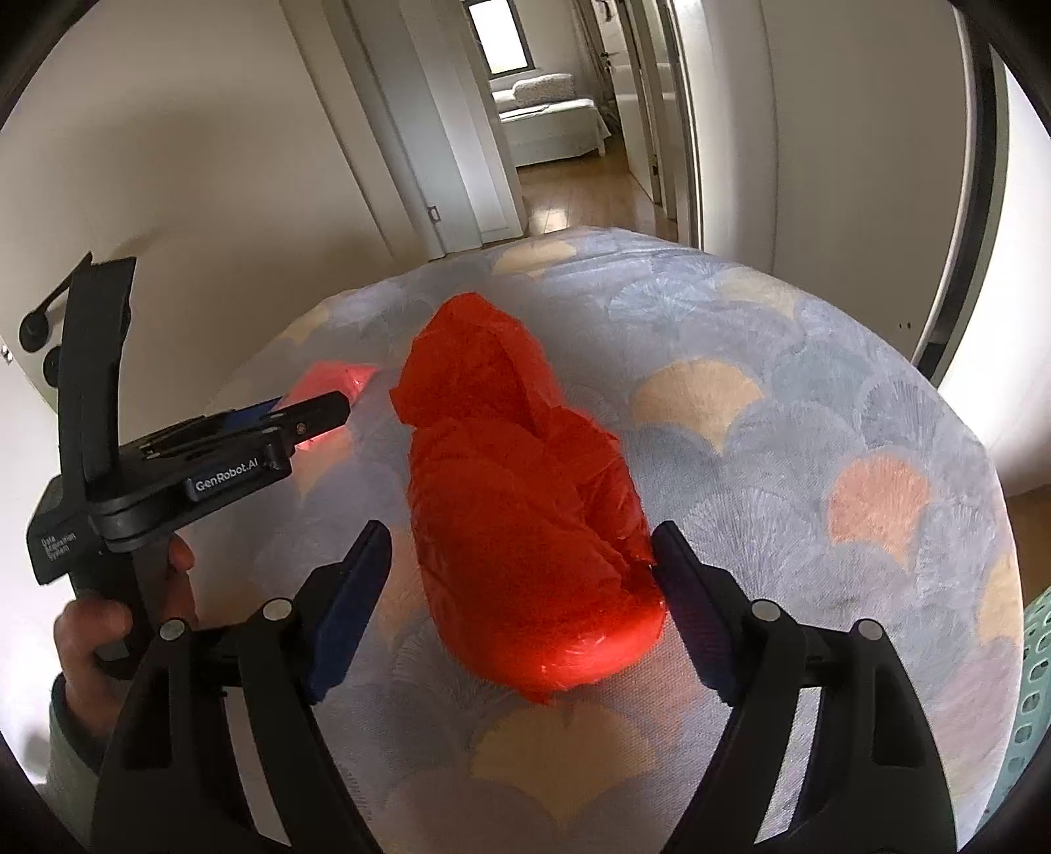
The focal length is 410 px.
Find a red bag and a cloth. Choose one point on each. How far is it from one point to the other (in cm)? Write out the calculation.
Red bag: pixel (517, 498), depth ≈ 9.8 cm
Cloth: pixel (820, 394), depth ≈ 14.1 cm
Gap in the image plane ≈ 13.4 cm
Depth gap = 14.1 − 9.8 = 4.3 cm
Total distance = √(gap in the image plane² + depth gap²) = √(13.4² + 4.3²) = 14.1 cm
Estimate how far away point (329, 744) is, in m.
0.11
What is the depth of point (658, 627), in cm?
9.0
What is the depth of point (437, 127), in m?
1.57
